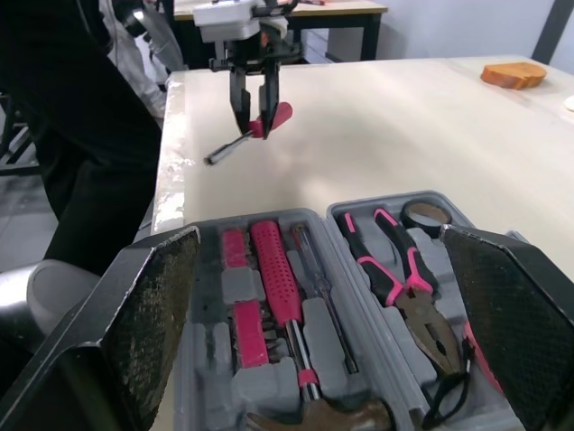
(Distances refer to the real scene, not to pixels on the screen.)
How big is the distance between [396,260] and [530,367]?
0.211m

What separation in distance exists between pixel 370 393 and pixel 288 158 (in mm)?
280

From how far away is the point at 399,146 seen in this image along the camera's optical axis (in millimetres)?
437

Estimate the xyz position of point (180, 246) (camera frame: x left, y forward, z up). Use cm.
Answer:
(2.6, 8.6, -0.7)

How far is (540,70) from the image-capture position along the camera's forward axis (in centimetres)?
59.9

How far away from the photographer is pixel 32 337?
313mm

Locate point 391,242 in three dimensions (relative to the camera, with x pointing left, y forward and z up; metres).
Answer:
(-0.084, 0.286, -0.022)

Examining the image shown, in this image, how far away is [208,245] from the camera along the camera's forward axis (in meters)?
0.296

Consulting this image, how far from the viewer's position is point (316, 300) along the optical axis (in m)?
0.244

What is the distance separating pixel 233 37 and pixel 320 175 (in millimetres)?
163

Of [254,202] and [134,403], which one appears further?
[254,202]

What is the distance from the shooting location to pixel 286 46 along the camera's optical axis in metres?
0.332

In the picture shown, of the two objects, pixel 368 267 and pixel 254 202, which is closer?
pixel 368 267

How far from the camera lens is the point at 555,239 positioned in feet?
1.000

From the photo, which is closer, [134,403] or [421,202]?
[134,403]

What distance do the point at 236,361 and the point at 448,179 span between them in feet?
0.965

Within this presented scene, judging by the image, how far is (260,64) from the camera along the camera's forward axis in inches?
13.35

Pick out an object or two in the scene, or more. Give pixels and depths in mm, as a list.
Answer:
- case [214,235]: 303 mm
